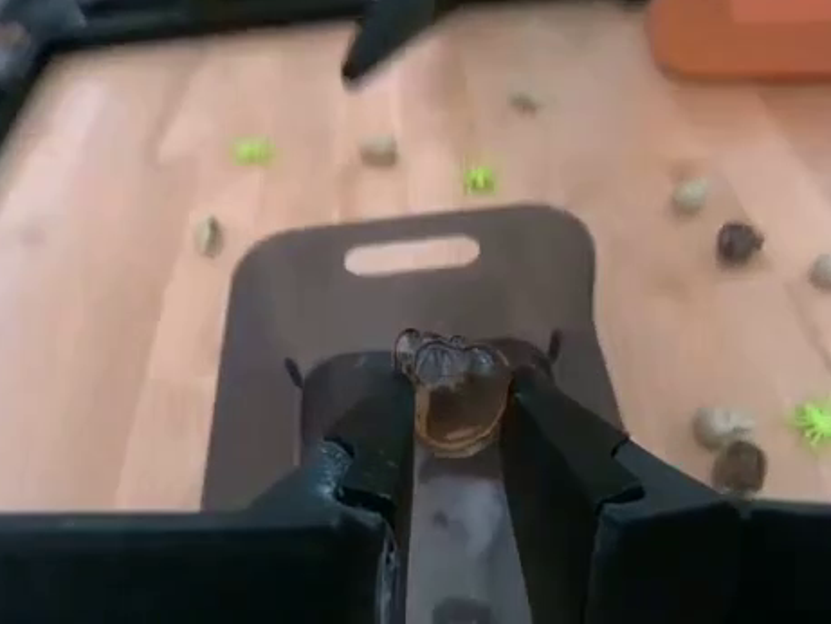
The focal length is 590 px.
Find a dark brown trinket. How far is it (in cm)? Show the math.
Position in the image: (738, 242)
Edges: (718, 243), (763, 243)
Apparent size = 763 − 718 = 45 px
Real size ≈ 2.4 cm
Distance from the camera = focal length × real size / apparent size = 590 × 2.4 / 45 = 31.5 cm
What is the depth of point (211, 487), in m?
0.179
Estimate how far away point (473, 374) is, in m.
0.099
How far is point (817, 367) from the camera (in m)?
0.268
